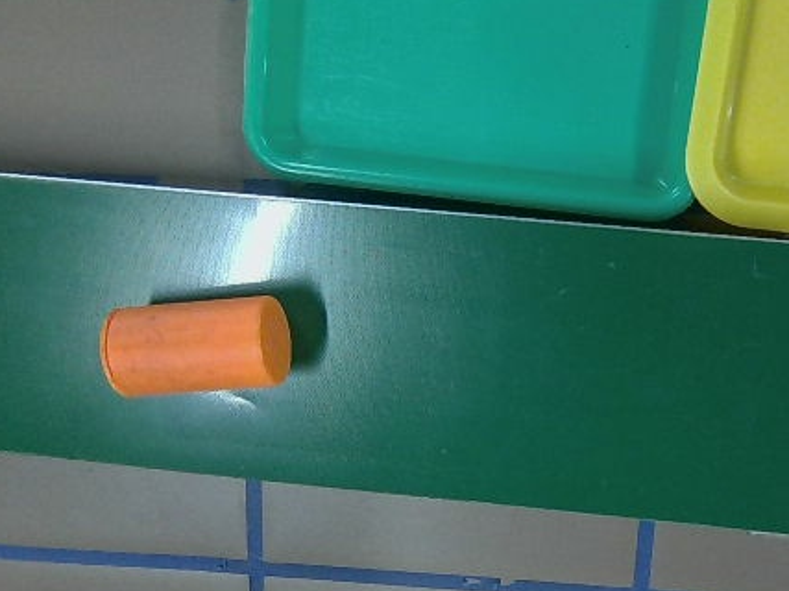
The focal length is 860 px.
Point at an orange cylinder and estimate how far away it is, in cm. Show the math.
Location: (224, 342)
Edge pixels: (100, 354), (288, 339)
Size in pixels = sqrt((288 - 100)**2 + (354 - 339)**2) = 189 px
Real size ~ 9.2 cm
Distance = focal length * real size / size in pixels = 860 * 9.2 / 189 = 41.9 cm
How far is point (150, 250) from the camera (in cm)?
44.0
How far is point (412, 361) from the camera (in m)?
0.442
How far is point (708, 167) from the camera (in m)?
0.451
